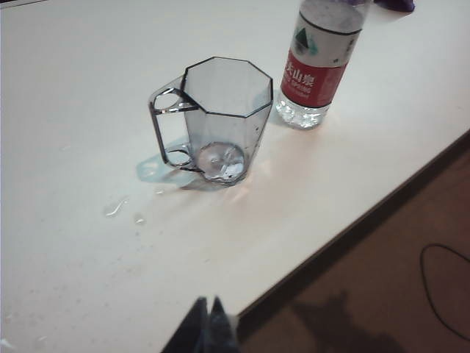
Input: Turn the image a quarter turn anticlockwise: which of the mug or the bottle near x=328, y=26 is then nearer the left-hand edge?
Output: The bottle
Input: Suppose the mug gets carried past the bottle near x=328, y=26 to its far side. Would it go right or left across the image?
Output: Right
Input: Which of the image's two halves, left or right, should you print if you want the bottle near x=328, y=26 in the print?
Output: Right
